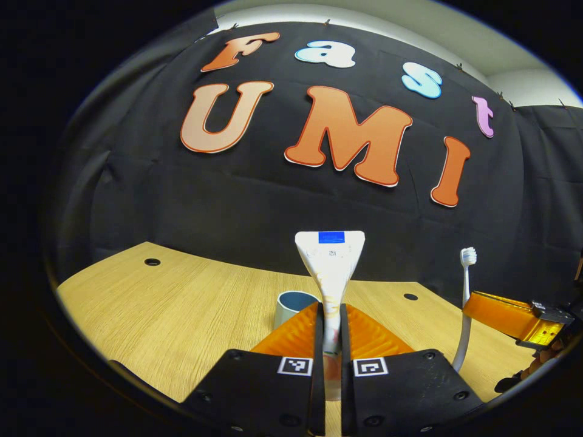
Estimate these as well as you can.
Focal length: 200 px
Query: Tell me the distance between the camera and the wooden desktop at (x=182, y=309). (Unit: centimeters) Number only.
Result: 34.9
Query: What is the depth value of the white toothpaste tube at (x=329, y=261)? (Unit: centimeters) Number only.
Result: 13.5
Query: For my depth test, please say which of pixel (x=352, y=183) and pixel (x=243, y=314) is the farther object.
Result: pixel (x=352, y=183)
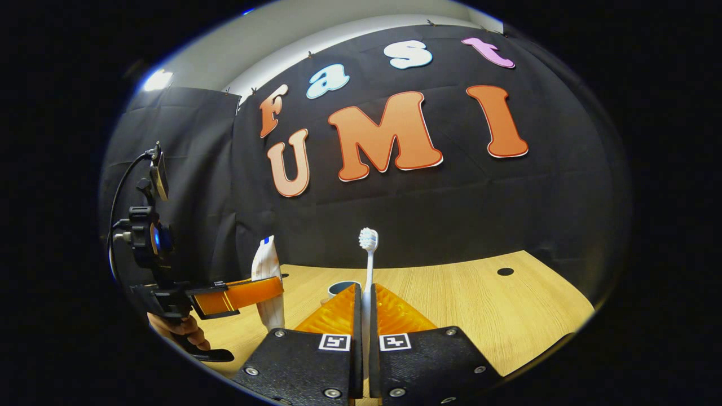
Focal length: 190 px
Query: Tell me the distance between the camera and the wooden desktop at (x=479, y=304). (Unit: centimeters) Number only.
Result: 29.4
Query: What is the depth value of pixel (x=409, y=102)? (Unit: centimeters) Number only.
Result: 48.9
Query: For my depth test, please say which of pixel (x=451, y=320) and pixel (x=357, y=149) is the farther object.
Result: pixel (x=357, y=149)
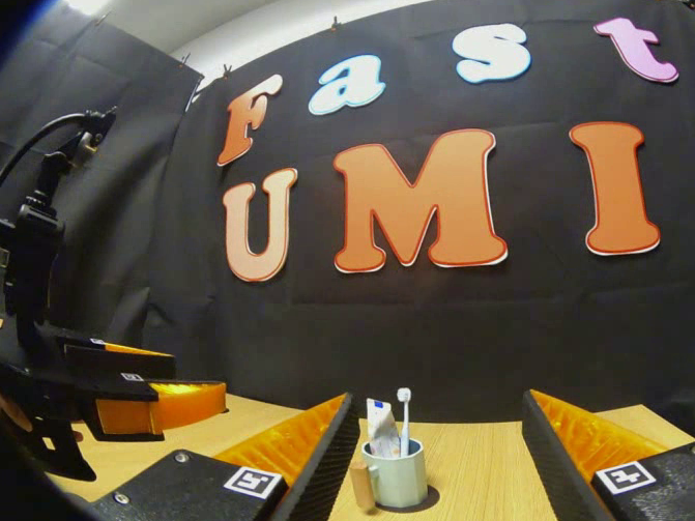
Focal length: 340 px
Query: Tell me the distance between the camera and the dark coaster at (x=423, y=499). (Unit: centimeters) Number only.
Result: 34.1
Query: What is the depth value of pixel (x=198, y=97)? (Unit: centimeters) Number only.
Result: 111.7
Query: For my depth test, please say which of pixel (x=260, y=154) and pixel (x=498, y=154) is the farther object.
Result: pixel (x=260, y=154)
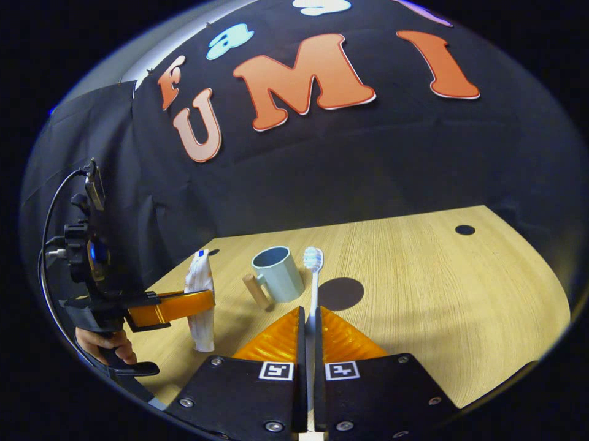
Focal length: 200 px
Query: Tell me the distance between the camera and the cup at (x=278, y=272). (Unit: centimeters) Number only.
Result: 29.2
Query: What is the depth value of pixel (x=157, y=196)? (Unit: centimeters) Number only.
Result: 83.2
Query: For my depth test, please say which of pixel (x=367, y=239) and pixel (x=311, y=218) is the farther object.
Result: pixel (x=311, y=218)
